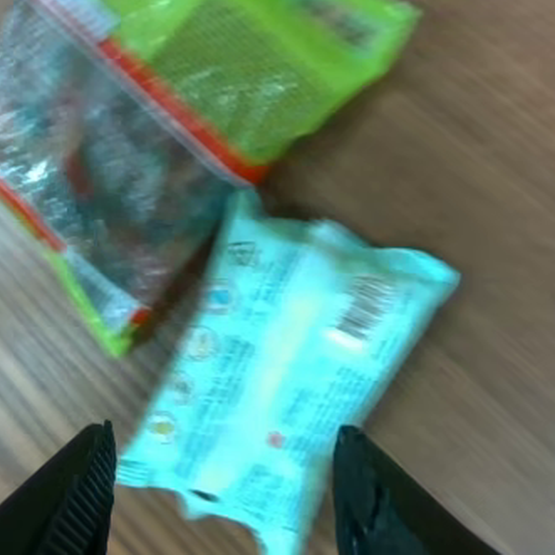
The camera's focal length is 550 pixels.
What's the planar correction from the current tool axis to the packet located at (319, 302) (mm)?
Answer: It's 33 mm to the right and 23 mm down.
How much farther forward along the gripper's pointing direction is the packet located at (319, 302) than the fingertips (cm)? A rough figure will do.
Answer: Estimated 9 cm.
